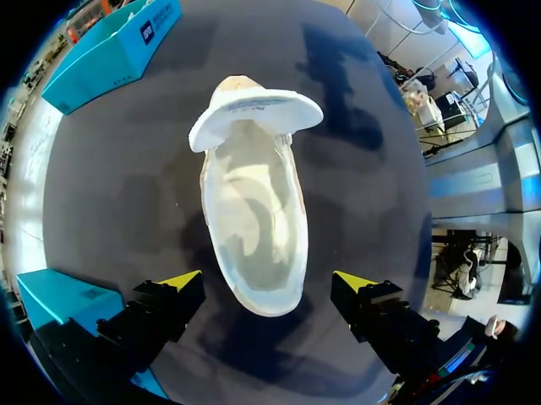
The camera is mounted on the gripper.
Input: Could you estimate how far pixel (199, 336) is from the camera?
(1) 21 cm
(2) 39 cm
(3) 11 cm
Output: (1)
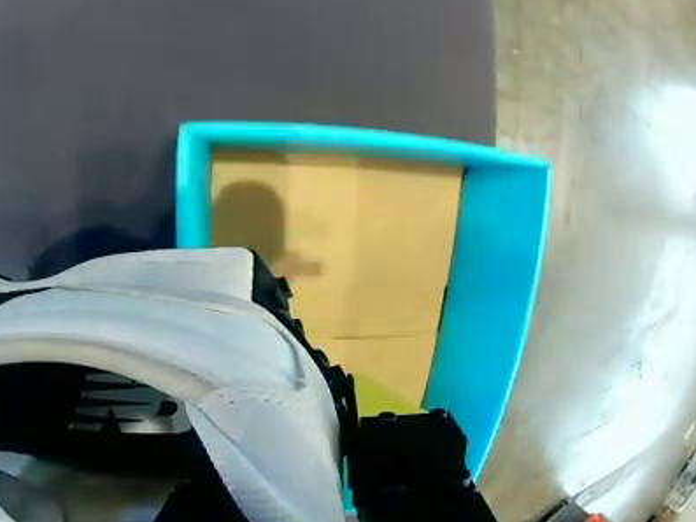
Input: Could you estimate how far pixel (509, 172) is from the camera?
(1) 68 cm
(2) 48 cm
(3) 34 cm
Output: (3)
